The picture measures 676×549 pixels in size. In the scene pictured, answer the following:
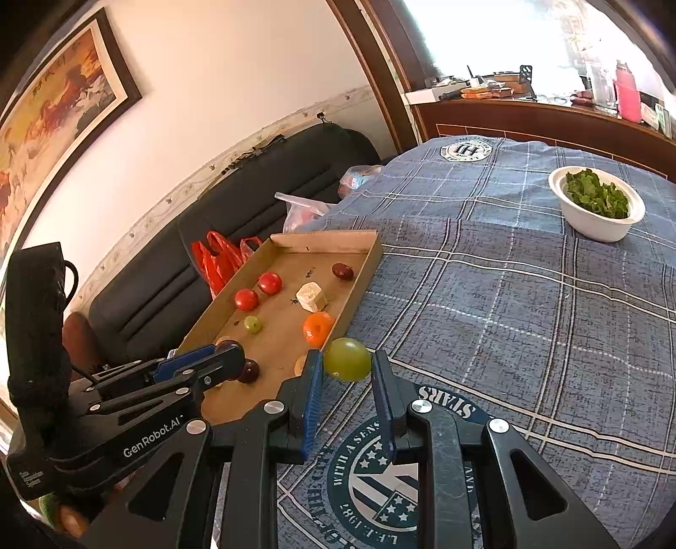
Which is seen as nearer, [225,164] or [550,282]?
[550,282]

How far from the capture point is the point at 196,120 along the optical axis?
99.8 cm

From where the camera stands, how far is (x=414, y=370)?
21.8 cm

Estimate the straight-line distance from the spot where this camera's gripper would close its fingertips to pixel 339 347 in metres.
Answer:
0.011

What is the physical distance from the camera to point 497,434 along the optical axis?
6.1 cm

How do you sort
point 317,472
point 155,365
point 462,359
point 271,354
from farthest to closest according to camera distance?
1. point 271,354
2. point 462,359
3. point 317,472
4. point 155,365

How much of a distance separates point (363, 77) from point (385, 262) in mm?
1592

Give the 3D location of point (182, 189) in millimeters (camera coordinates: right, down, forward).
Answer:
(-870, -538, 1119)

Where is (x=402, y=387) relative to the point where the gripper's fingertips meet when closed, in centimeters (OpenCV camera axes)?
(2.1, 0.1, -3.4)

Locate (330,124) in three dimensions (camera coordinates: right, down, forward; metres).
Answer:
(-0.077, -0.860, 1.151)

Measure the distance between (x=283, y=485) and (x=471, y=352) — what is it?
0.204m

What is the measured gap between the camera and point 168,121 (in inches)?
36.34

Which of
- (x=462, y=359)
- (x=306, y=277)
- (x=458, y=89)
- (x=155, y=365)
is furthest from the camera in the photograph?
(x=458, y=89)

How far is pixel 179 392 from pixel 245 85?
156.4 centimetres

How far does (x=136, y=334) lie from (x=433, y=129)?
179.7 centimetres

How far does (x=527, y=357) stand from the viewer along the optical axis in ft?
0.578

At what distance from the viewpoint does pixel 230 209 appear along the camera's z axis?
1077 mm

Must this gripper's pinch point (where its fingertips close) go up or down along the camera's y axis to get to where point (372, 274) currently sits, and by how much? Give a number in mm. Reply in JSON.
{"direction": "up", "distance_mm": 57}

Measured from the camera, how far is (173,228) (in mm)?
1038

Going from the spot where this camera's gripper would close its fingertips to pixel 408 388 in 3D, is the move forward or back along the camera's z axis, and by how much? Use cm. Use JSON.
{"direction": "back", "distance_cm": 3.4}

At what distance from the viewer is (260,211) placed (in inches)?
44.23

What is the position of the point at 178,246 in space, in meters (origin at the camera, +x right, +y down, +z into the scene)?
(-0.787, -0.205, 1.034)

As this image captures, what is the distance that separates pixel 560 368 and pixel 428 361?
0.122 metres

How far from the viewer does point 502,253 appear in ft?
0.881

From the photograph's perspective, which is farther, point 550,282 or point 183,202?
point 183,202

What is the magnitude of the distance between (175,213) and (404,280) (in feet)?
4.443

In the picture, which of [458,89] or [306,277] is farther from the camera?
[458,89]
